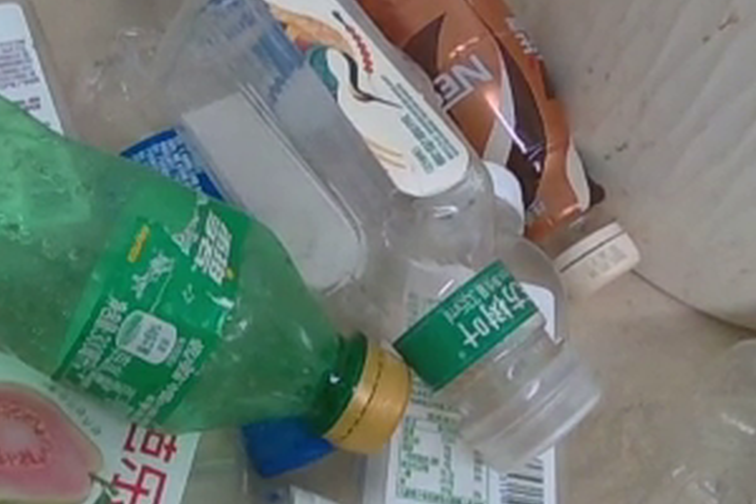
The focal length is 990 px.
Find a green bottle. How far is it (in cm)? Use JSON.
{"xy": [127, 286], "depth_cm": 23.6}
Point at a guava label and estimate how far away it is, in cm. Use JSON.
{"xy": [6, 469], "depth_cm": 24.7}
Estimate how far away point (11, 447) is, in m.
0.25
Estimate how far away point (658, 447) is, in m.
0.36
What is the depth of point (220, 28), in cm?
29.1
